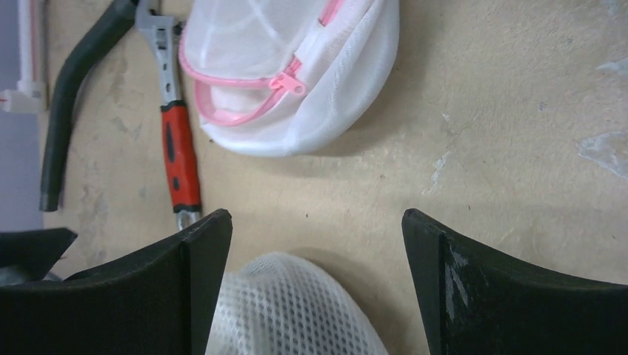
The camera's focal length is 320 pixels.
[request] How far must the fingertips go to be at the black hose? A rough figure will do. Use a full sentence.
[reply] The black hose is located 35 cm from the end effector's fingertips.
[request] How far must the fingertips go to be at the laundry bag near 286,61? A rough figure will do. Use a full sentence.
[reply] The laundry bag near 286,61 is located 10 cm from the end effector's fingertips.
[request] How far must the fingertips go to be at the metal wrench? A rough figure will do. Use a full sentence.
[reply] The metal wrench is located 27 cm from the end effector's fingertips.
